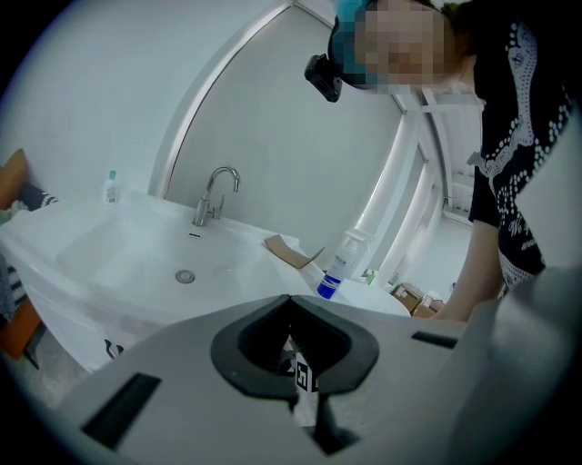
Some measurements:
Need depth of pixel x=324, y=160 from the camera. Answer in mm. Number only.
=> 927
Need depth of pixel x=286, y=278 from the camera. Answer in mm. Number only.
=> 454
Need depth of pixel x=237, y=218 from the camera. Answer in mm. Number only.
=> 826
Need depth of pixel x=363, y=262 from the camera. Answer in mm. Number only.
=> 1301
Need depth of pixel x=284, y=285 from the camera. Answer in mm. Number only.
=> 410
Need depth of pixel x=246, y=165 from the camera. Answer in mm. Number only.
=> 731
